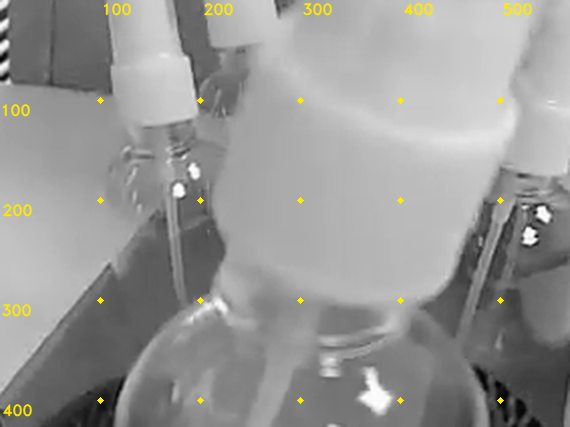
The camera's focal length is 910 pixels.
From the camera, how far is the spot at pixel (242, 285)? 0.095 m
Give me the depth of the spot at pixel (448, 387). 0.109 m
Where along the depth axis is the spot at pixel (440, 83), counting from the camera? 0.077 m
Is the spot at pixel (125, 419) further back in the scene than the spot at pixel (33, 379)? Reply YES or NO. NO
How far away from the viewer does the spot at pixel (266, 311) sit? 0.096 m
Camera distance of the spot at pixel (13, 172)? 0.463 m
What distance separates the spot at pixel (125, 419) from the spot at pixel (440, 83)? 0.061 m
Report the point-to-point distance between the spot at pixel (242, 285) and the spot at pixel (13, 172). 0.392 m
